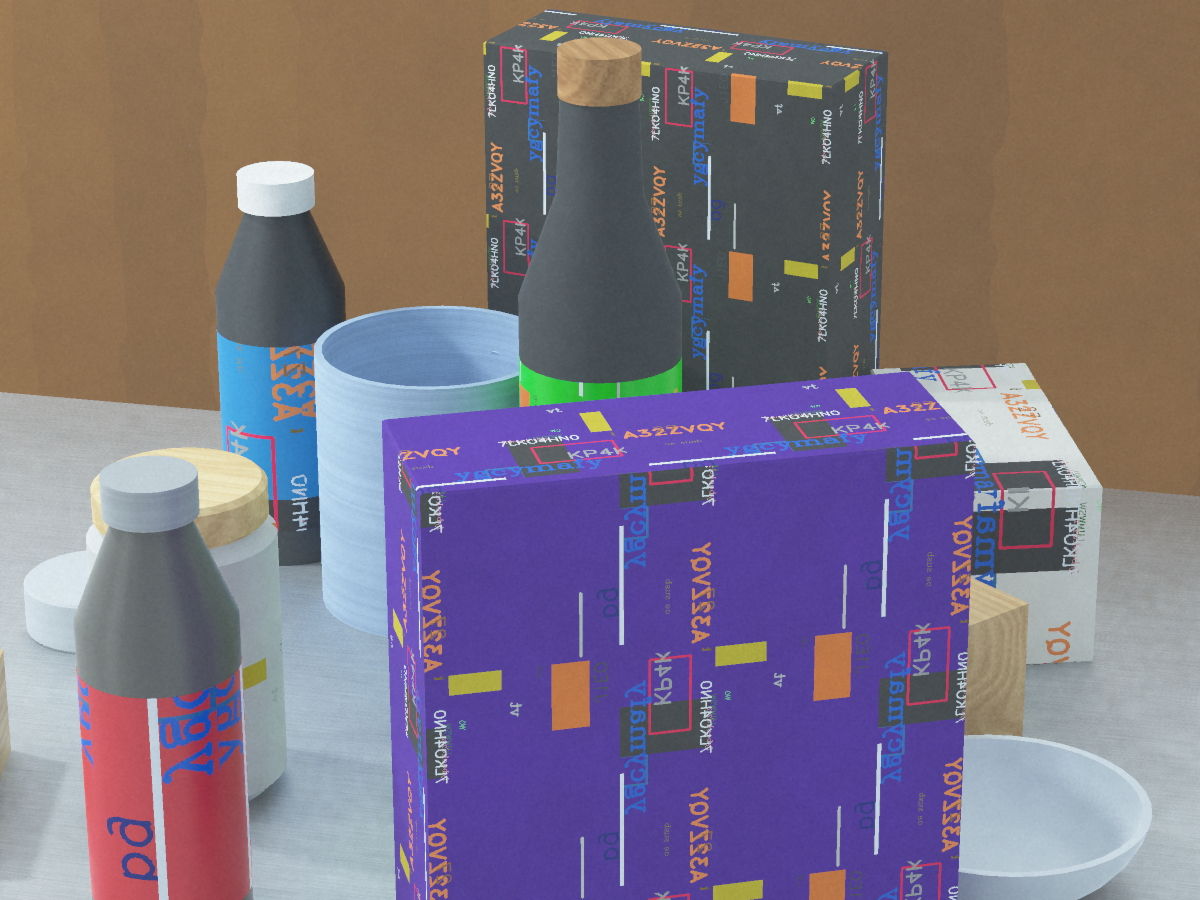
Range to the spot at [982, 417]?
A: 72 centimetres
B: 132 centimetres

B: 132 centimetres

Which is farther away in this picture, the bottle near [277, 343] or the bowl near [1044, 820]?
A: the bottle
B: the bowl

A: the bottle

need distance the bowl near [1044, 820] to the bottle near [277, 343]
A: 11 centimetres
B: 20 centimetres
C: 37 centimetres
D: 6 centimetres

C: 37 centimetres

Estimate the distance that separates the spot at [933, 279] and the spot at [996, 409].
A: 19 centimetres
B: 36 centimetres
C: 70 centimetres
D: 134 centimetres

B: 36 centimetres

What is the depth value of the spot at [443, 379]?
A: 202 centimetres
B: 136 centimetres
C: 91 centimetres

B: 136 centimetres

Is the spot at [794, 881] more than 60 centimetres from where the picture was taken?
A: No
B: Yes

B: Yes

